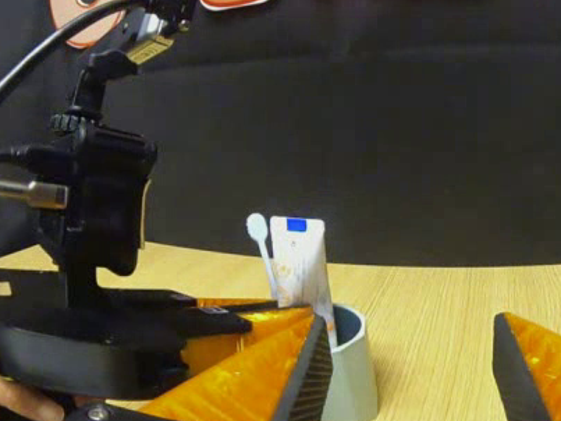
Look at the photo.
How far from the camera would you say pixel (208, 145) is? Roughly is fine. That's 616 millimetres.
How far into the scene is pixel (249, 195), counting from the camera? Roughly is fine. The depth is 619 millimetres.
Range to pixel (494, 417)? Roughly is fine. About 275 millimetres from the camera.
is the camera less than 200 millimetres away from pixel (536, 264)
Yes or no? no
